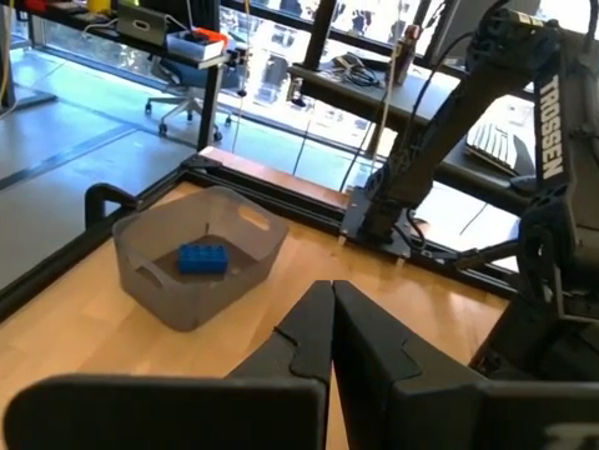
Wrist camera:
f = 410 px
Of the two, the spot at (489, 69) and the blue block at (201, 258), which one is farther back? That would be the blue block at (201, 258).
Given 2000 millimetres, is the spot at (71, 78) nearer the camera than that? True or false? False
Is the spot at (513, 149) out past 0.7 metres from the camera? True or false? True
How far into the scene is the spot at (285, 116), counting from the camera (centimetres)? Looks like 359.6 centimetres.
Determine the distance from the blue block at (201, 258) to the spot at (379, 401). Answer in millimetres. Estimated: 515 millimetres.
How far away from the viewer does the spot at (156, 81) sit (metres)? The camera is 3.654 metres from the spot at (156, 81).
